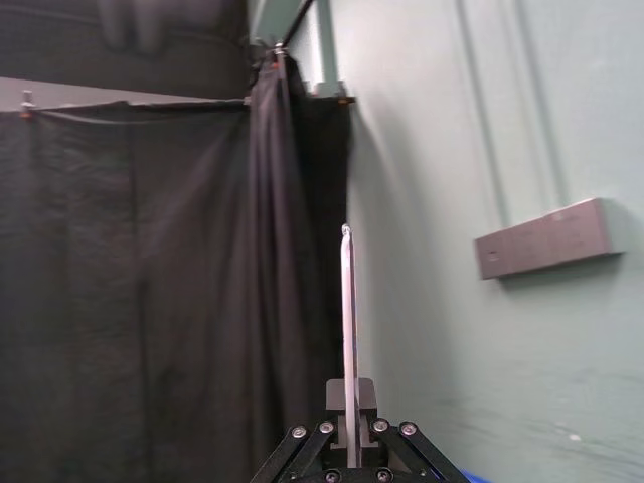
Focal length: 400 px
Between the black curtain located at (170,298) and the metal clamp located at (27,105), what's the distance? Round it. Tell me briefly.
approx 0.74 m

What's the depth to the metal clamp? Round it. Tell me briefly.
Estimated at 1.20 m.

